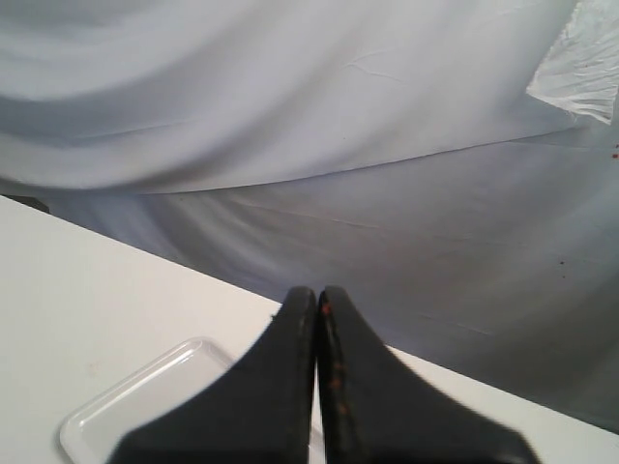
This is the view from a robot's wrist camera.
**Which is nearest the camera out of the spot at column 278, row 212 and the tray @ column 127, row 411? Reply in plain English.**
Comparing how far the spot at column 278, row 212 and the tray @ column 127, row 411 are from the camera, the nearer is the tray @ column 127, row 411.

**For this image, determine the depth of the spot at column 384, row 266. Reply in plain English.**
Relative to the camera, the spot at column 384, row 266 sits at a depth of 1253 millimetres.

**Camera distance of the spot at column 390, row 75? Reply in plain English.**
From the lens, the spot at column 390, row 75 is about 1010 millimetres away.

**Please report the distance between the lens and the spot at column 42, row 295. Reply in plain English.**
By my estimate, the spot at column 42, row 295 is 701 millimetres from the camera.

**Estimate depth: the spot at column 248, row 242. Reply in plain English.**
In this image, the depth of the spot at column 248, row 242 is roughly 1403 millimetres.

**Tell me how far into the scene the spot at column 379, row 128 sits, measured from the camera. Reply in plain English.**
Seen from the camera, the spot at column 379, row 128 lies at a depth of 1067 millimetres.

